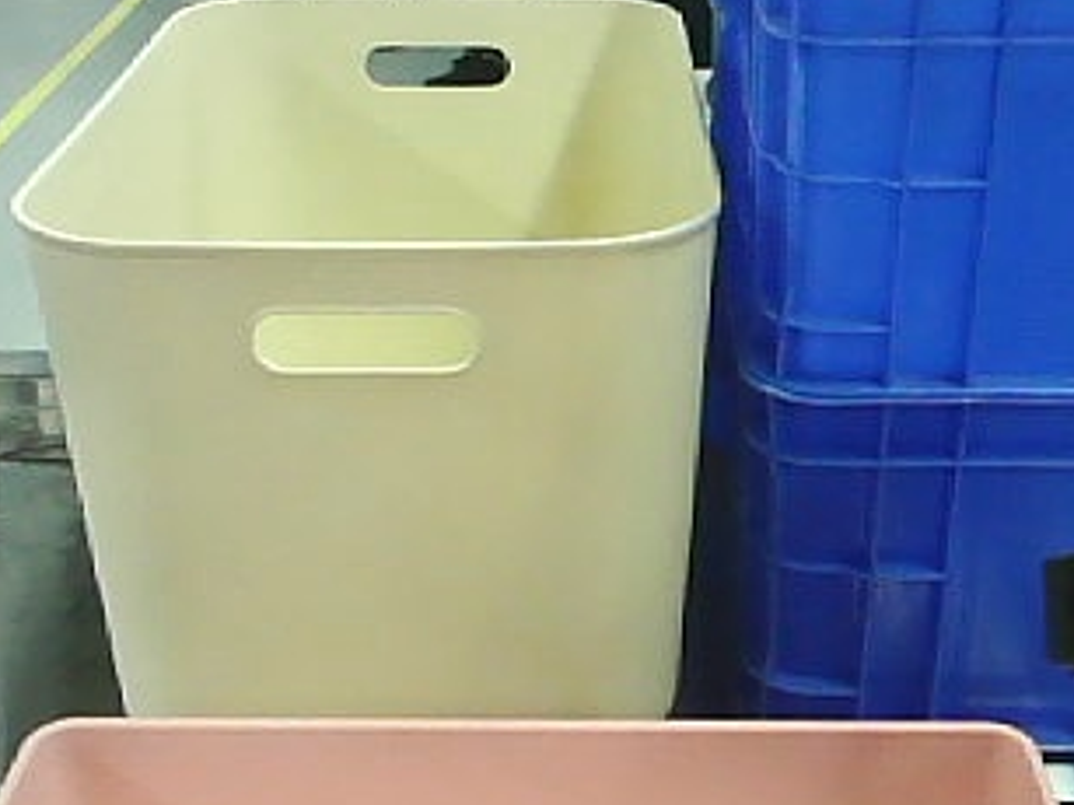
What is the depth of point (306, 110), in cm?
91.4
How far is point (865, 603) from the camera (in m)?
0.673
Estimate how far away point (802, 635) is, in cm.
68.5
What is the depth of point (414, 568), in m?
0.639
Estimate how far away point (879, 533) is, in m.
0.658
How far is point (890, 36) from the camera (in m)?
0.573
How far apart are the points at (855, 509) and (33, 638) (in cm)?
38.4
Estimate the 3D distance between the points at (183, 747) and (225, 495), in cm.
10.2
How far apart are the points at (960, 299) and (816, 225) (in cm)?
5.9
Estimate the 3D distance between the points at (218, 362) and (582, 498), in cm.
13.8
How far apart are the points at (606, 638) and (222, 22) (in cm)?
41.7
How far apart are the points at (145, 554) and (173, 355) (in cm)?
8.9
